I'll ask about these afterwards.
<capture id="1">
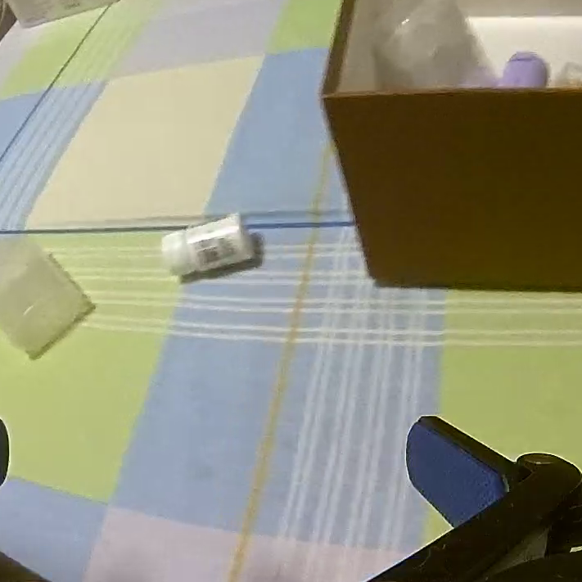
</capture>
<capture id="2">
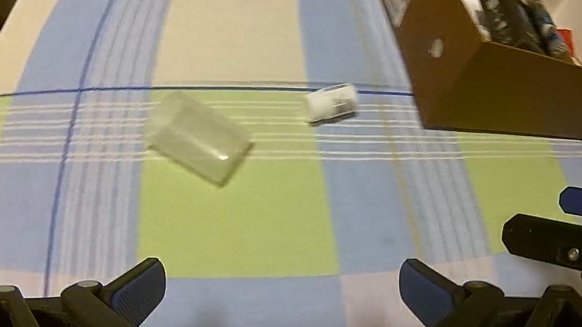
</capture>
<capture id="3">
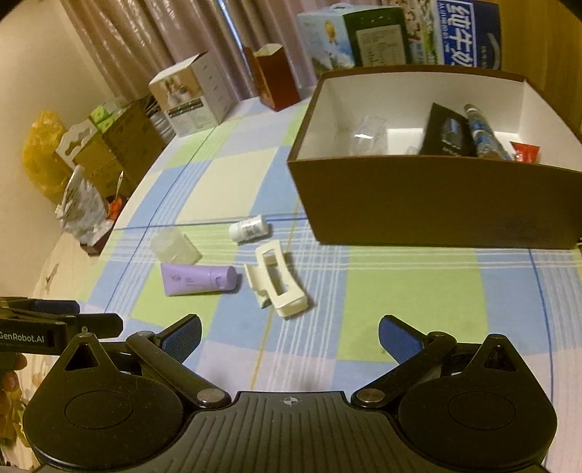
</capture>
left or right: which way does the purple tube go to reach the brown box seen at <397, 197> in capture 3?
right

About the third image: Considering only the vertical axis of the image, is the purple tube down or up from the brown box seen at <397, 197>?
down

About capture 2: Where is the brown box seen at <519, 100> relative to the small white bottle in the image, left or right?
right

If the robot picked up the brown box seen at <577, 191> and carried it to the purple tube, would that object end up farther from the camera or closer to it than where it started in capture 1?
farther

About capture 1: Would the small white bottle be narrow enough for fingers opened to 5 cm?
Yes

